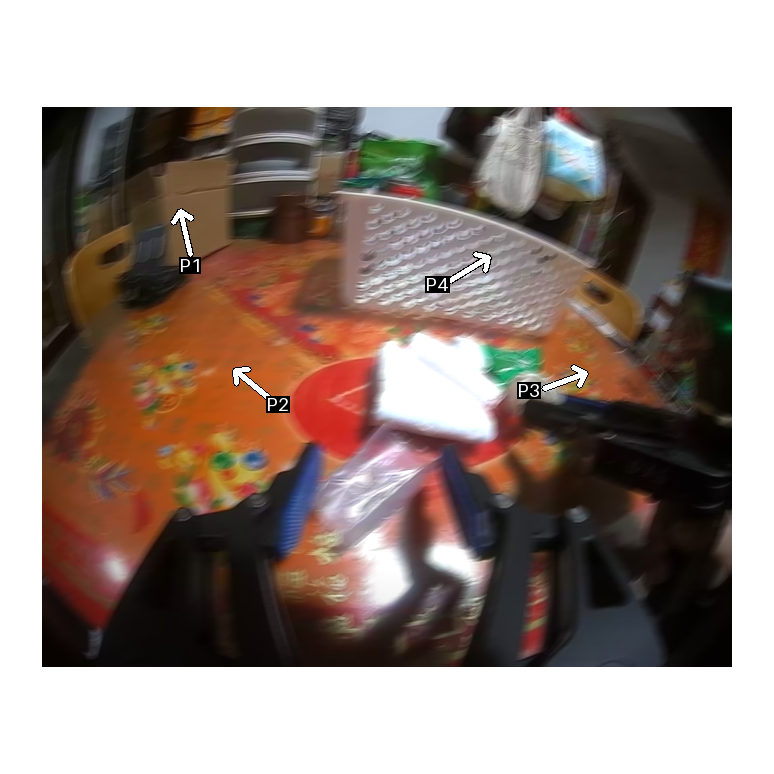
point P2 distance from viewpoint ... 18.5 cm
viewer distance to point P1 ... 27.5 cm
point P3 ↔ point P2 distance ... 38.3 cm
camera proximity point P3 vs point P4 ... point P4
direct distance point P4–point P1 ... 46.3 cm
